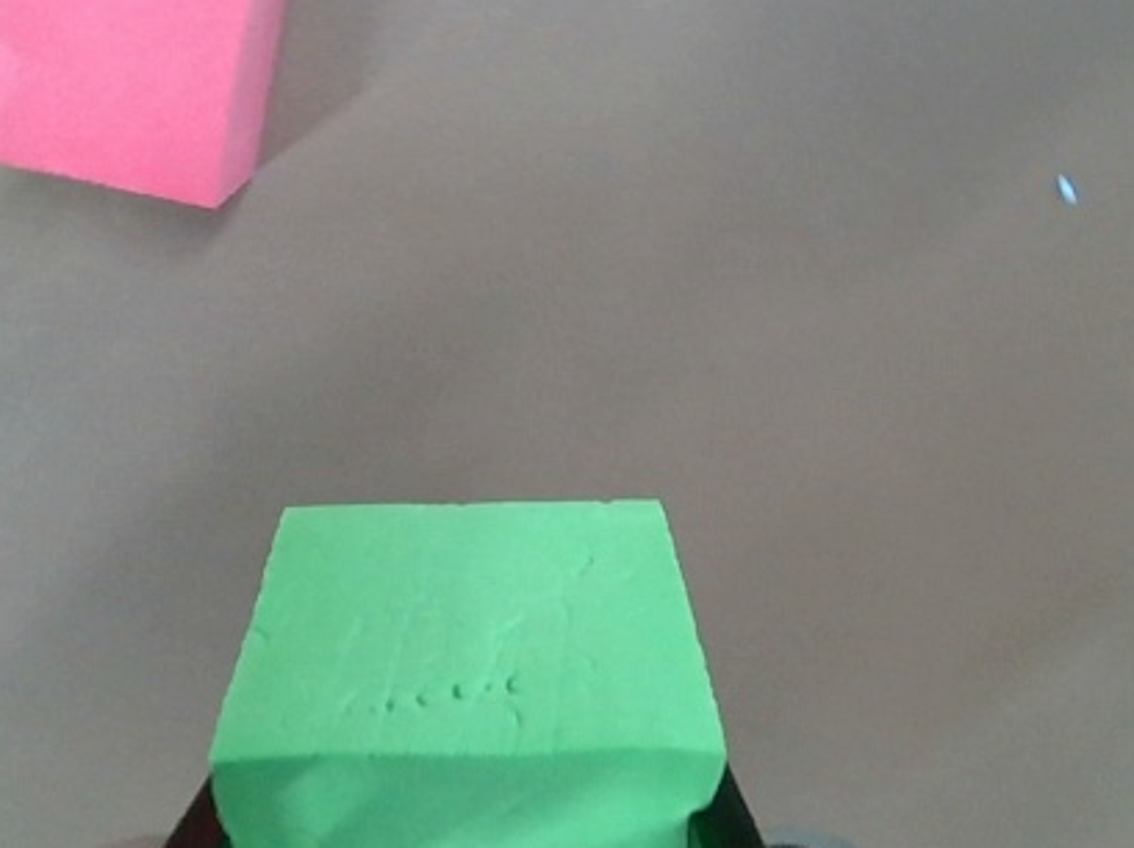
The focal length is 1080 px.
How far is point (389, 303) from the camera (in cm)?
33.0
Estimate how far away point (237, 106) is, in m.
0.262
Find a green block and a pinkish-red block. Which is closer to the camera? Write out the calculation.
Green block: pixel (469, 746), depth ~ 12.6 cm
Pinkish-red block: pixel (131, 40), depth ~ 24.8 cm
Compare the depths: 12.6 < 24.8
Closer to the camera: green block
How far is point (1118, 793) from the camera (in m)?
0.420
